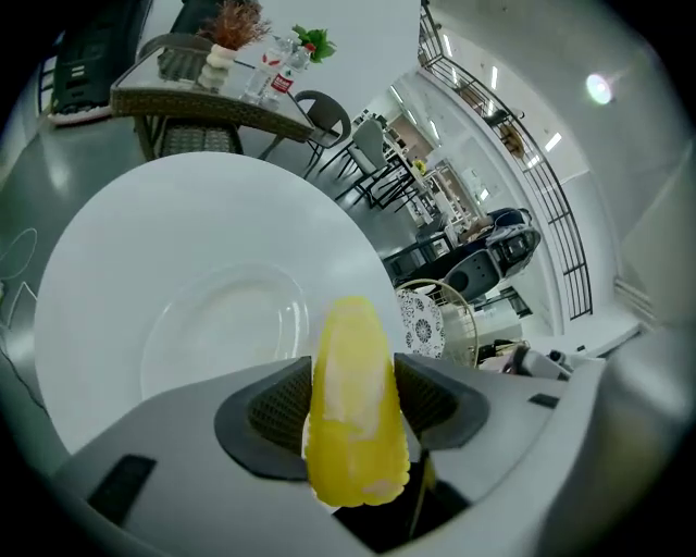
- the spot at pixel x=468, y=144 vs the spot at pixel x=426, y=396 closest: The spot at pixel x=426, y=396
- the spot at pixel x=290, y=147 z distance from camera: 144 cm
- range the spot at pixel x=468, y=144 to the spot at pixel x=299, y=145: 384 cm
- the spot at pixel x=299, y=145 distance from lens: 157 cm
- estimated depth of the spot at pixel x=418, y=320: 66 cm
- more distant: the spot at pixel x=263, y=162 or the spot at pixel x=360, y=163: The spot at pixel x=360, y=163
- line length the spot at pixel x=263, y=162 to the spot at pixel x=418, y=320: 73 cm
